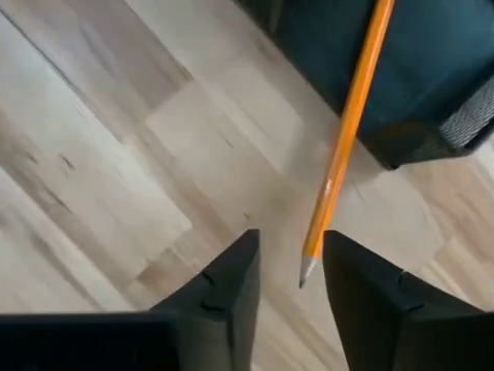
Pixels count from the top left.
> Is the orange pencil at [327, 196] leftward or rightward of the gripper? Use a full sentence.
To reach the orange pencil at [327, 196], the hand has to go right.
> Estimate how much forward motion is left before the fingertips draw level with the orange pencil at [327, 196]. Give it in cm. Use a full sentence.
Along the tool axis, the orange pencil at [327, 196] sits beyond the tool tip by 3.5 centimetres.
